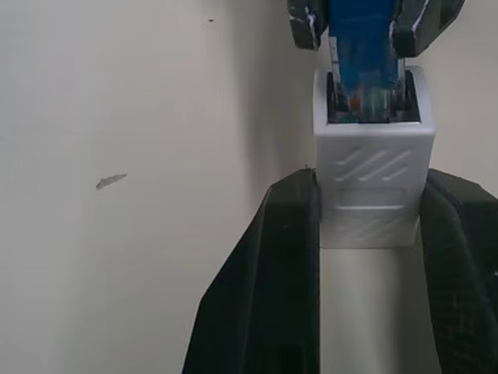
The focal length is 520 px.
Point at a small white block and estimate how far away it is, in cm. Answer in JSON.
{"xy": [371, 168], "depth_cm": 9.0}
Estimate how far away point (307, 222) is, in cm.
7.4
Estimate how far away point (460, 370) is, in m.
0.071
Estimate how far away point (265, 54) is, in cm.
15.6
